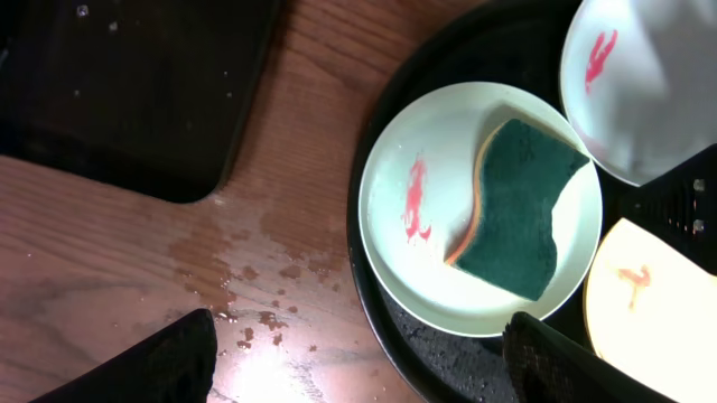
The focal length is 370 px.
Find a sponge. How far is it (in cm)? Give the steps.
Location: (529, 163)
Endpoints: (495, 284), (540, 131)
Apparent size = √((540 - 495)² + (284 - 131)²) = 159 px
True size ≈ 11.2 cm
Depth = focal length · true size / apparent size = 370 · 11.2 / 159 = 26.1 cm
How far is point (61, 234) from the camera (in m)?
0.257
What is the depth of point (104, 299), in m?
0.259
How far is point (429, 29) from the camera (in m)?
0.288
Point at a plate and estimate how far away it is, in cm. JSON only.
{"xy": [417, 180], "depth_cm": 27.6}
